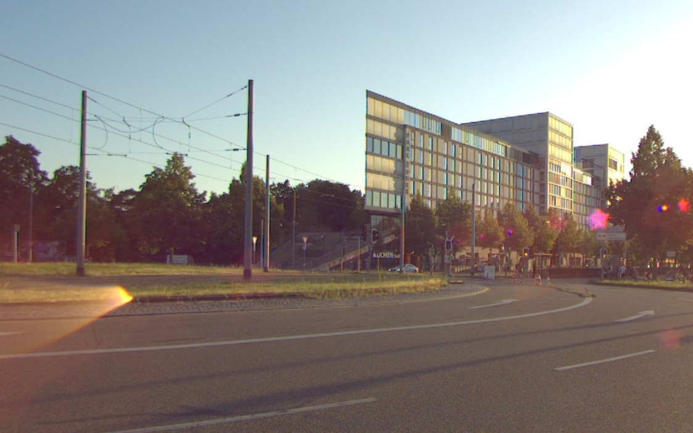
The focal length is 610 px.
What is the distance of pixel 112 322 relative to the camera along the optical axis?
36.3 ft

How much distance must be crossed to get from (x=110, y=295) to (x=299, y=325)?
228 inches

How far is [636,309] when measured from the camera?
1601 centimetres

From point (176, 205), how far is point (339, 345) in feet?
217

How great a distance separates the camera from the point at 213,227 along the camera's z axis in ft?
235

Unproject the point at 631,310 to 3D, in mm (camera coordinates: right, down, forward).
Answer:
(7687, 2437, 15675)

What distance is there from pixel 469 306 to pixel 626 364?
7.74 meters

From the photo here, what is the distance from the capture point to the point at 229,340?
9.38 metres

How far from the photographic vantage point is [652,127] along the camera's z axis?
198 feet

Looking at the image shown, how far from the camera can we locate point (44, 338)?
30.7 ft

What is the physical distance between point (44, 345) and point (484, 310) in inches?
374

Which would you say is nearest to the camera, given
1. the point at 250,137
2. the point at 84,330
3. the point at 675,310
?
the point at 84,330

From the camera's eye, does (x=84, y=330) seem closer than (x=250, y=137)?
Yes

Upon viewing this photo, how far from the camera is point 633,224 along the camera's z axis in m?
57.5

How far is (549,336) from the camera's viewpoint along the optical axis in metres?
10.3

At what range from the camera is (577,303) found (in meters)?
17.2

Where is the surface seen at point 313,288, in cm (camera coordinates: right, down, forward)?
(-96, 209, 1817)

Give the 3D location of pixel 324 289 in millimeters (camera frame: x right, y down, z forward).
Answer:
(-625, 2122, 18325)

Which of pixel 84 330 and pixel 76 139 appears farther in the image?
pixel 76 139

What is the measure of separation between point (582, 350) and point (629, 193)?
5331 cm

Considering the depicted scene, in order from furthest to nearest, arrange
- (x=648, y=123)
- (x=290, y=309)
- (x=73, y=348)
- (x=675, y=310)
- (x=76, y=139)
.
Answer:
(x=648, y=123) > (x=76, y=139) > (x=675, y=310) > (x=290, y=309) > (x=73, y=348)

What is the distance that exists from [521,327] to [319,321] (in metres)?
3.87
